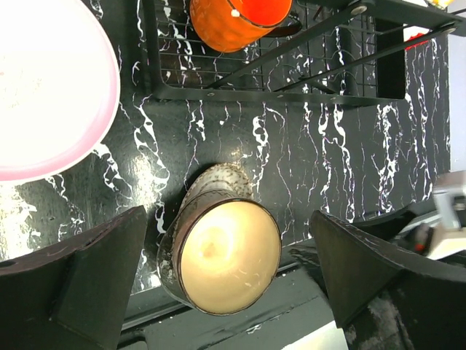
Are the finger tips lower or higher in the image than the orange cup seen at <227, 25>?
Lower
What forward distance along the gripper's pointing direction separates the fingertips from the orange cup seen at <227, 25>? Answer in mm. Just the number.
219
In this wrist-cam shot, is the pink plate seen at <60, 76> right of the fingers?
No
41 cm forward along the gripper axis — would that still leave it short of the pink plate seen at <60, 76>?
No
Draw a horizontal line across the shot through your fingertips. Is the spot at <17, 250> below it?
Yes
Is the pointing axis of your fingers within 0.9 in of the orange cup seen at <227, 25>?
Yes
